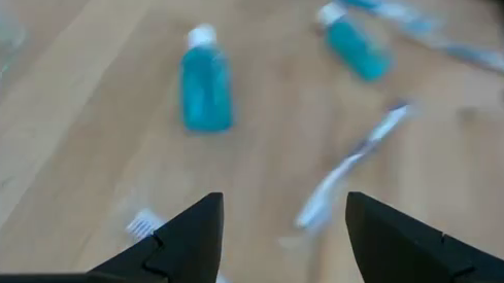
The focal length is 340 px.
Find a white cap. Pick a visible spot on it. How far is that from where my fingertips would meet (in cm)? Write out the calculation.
Where the fingertips would meet: pixel (283, 203), depth ~ 11.0 cm
White cap: pixel (202, 37), depth ~ 27.1 cm
Ahead = object depth - fingertip depth = 27.1 - 11.0 = 16.1 cm
Right of the fingertips ~ -5.0 cm
Down from the fingertips ~ -10.7 cm
Straight-line distance = sqrt(ahead**2 + right**2 + down**2) = sqrt(16.1**2 + (-5.0)**2 + (-10.7)**2) = 20.0 cm
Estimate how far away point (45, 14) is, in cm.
26.3
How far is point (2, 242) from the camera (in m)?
0.183
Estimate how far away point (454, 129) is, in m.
0.328
